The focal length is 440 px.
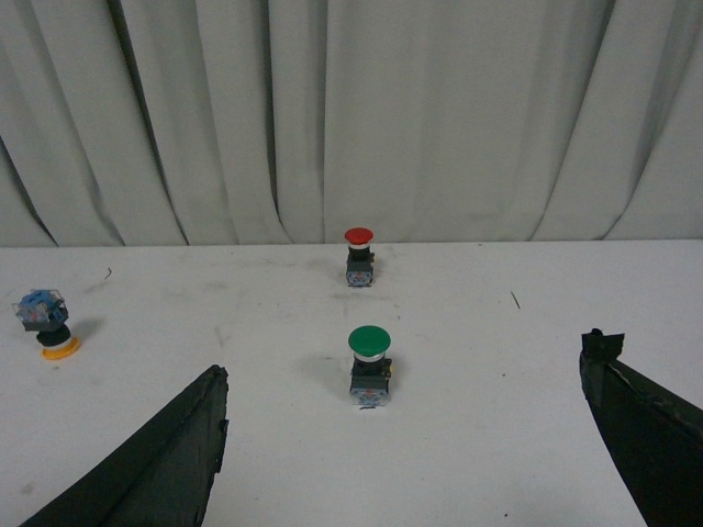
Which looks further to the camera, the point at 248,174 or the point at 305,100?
the point at 248,174

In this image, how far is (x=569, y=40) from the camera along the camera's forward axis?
1.764ft

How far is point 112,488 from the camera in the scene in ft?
0.216

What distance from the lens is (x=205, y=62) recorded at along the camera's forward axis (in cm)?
53.8

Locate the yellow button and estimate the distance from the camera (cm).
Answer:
(47, 327), 46.4 cm

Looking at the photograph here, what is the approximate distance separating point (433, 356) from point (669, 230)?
489 millimetres

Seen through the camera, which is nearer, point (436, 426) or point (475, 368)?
point (436, 426)

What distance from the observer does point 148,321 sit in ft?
1.813

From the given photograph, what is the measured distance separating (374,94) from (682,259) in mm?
526

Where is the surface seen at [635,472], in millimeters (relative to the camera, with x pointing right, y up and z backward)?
(56, -41, -86)

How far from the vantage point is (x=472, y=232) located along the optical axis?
699mm

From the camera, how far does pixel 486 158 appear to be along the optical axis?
617mm

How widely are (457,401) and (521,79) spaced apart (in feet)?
1.335

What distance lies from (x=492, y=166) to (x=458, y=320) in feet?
0.777

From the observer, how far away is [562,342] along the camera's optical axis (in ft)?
1.644

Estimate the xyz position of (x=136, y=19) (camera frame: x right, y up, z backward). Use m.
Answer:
(-0.257, 0.298, -0.517)

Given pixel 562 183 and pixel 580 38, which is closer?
pixel 580 38

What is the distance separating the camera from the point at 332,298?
588 mm
